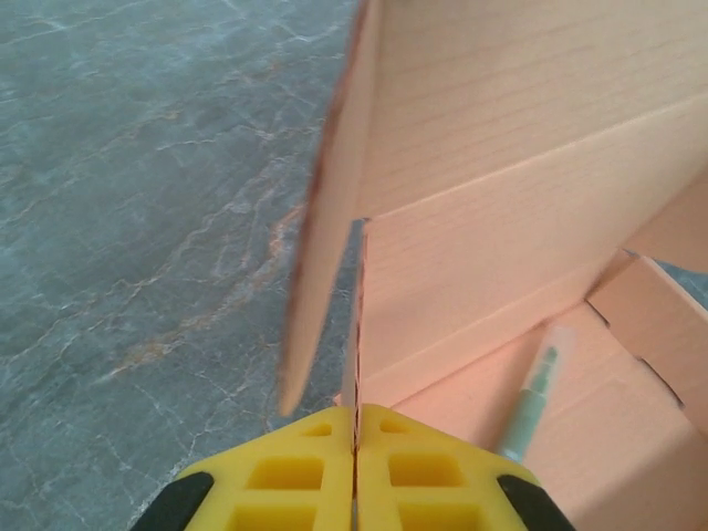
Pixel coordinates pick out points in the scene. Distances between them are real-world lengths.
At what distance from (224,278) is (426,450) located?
15.5cm

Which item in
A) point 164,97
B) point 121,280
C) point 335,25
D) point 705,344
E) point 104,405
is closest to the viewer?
point 705,344

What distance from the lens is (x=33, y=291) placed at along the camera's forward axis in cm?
19.3

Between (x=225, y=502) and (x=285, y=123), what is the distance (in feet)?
0.727

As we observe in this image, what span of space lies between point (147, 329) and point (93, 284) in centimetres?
3.4

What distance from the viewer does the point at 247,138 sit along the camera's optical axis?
0.240 metres

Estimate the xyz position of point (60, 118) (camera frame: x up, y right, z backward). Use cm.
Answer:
(7.9, -15.4, -23.0)

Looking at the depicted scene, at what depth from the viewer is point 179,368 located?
0.616 feet

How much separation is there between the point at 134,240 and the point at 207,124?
0.078 m

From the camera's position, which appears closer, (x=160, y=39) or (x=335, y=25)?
(x=160, y=39)

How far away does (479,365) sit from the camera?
17.0 cm

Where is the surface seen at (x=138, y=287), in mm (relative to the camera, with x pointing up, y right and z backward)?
(-9, -97, -200)

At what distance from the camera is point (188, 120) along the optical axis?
0.240 metres

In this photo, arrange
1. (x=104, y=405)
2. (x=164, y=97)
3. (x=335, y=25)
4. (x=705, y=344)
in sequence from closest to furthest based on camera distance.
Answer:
(x=705, y=344) → (x=104, y=405) → (x=164, y=97) → (x=335, y=25)

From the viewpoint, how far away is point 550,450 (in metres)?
0.151

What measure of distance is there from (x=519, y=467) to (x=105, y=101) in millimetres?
264

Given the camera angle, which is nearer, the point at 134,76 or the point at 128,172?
the point at 128,172

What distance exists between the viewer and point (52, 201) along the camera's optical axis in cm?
21.0

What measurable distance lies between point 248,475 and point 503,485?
3.7 cm

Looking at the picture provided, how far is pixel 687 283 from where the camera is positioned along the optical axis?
239mm

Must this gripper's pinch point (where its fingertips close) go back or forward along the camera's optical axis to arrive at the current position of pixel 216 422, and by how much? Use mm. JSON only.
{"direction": "forward", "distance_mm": 88}

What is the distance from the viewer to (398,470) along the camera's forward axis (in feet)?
0.232

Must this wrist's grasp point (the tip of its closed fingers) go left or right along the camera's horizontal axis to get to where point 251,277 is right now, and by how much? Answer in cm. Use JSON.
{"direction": "left", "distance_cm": 4.8}

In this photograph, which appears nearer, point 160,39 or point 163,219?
point 163,219

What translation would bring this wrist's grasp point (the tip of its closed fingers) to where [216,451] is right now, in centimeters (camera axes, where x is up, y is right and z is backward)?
(-4.1, -5.5, -8.4)

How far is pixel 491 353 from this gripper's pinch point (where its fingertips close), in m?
0.095

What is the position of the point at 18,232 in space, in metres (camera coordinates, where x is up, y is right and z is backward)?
(0.016, -0.155, -0.202)
